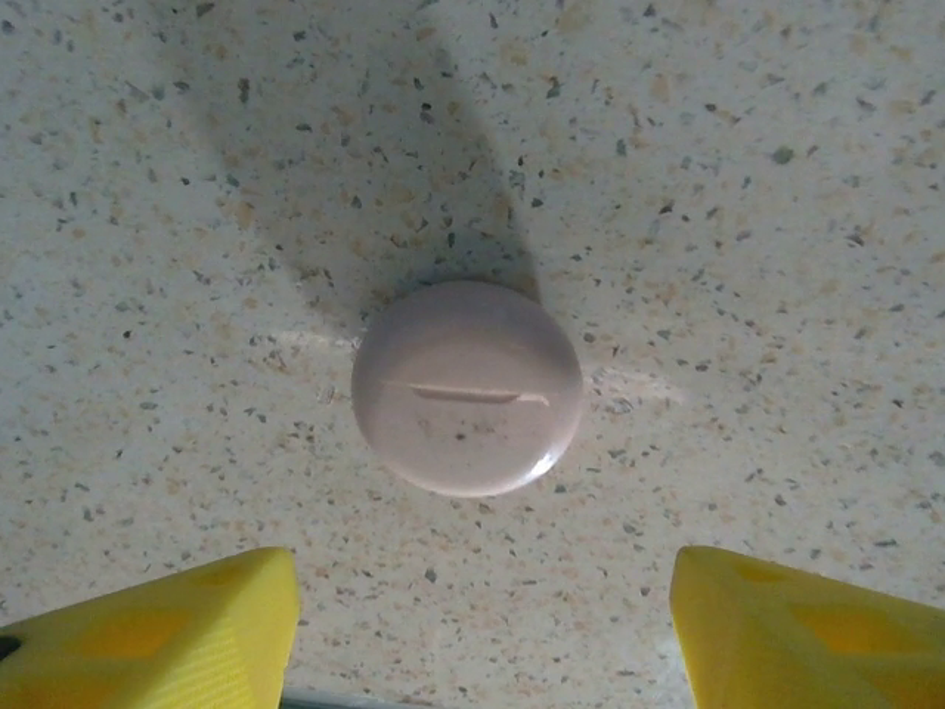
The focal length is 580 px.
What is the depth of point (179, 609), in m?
0.070
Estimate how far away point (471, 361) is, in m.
0.114
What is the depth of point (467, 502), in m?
0.155
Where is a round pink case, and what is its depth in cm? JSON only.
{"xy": [467, 387], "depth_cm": 11.6}
